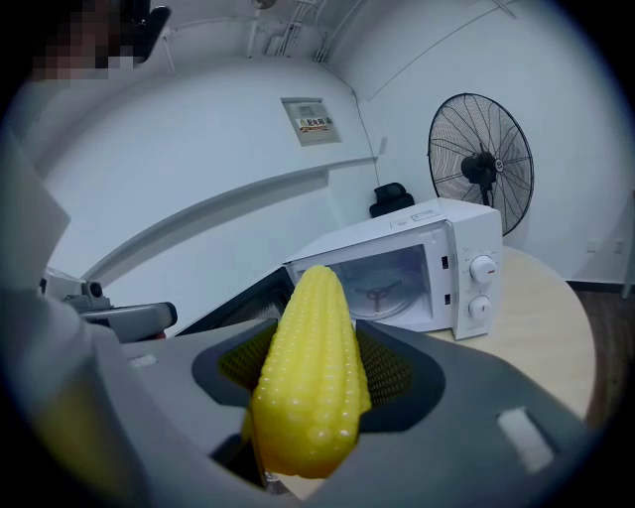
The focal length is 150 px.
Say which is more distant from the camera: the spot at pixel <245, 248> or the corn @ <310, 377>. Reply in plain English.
The spot at pixel <245, 248> is the more distant one.

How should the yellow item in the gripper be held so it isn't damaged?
Gently but firmly, around its sides.

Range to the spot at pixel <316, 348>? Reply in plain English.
The spot at pixel <316, 348> sits about 0.067 metres away.

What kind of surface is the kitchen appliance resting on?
It rests on a round table with a light wood-coloured top.

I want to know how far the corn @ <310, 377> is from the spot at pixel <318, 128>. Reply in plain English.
About 1.611 metres.

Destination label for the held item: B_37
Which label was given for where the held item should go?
B_37

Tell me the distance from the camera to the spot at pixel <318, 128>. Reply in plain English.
It's 1.158 metres away.

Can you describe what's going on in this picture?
A gripper with dark textured pads is holding a yellow ear of corn in front of an open white microwave. The microwave sits on a round, light wood-coloured table in a white-walled room. A large black fan stands behind it, and another gripper-like device is visible at the left.

